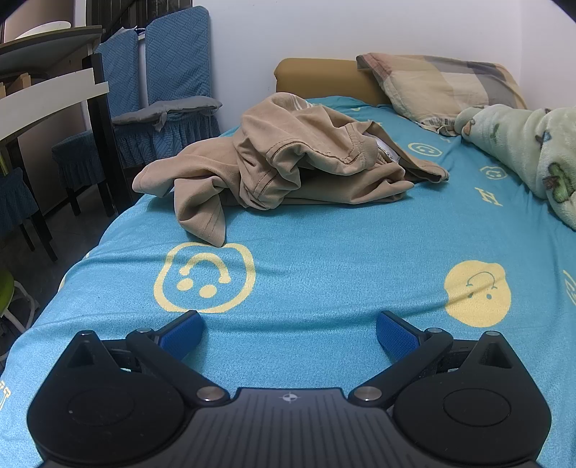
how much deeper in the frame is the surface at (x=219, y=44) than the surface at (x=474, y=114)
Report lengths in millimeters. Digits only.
403
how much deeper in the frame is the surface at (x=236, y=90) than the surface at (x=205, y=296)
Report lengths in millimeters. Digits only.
879
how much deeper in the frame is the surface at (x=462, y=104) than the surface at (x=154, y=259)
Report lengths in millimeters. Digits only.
427
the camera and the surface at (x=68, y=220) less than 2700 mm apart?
Yes.
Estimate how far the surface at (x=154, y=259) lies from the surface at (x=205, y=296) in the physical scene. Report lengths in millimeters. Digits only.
65
